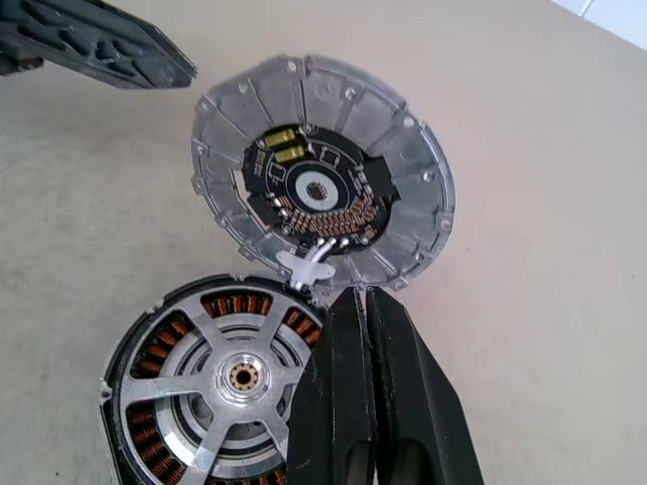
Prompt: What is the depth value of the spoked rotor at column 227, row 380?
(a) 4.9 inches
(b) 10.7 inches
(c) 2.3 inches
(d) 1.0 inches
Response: (a)

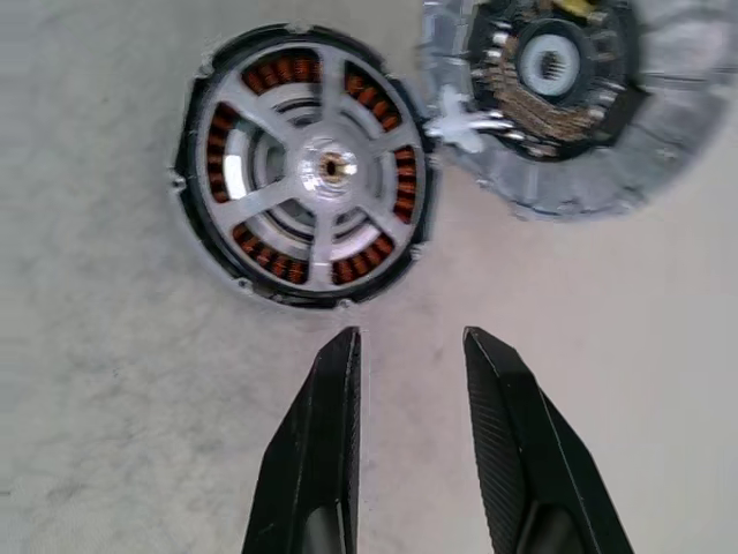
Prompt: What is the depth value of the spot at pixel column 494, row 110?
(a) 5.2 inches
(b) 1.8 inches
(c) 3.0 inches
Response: (a)

